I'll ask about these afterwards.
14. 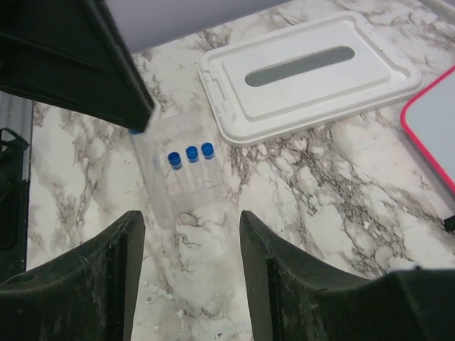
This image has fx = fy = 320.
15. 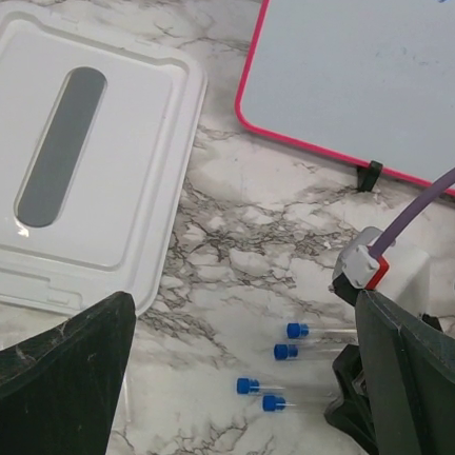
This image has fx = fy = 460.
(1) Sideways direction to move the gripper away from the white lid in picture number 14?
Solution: Left
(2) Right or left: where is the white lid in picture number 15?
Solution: Left
